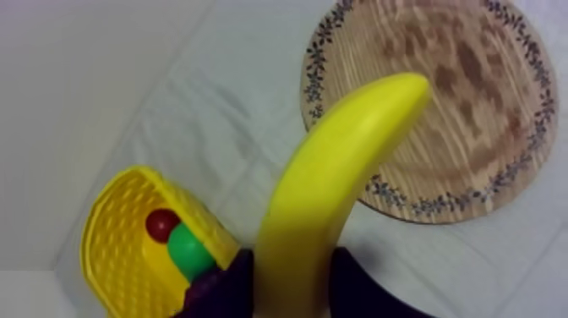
Input: From the green toy fruit at (x=188, y=248), how far is the small red fruit at (x=161, y=225), in m? Just the number.
Output: 0.050
Input: how far is the spot at (x=206, y=16) from the spot at (x=366, y=254) in real life
[m] Just the number.
Output: 0.404
Input: Of the spot at (x=206, y=16) and the green toy fruit at (x=188, y=248), is the latter farther from the camera? Return a boolean.
Output: false
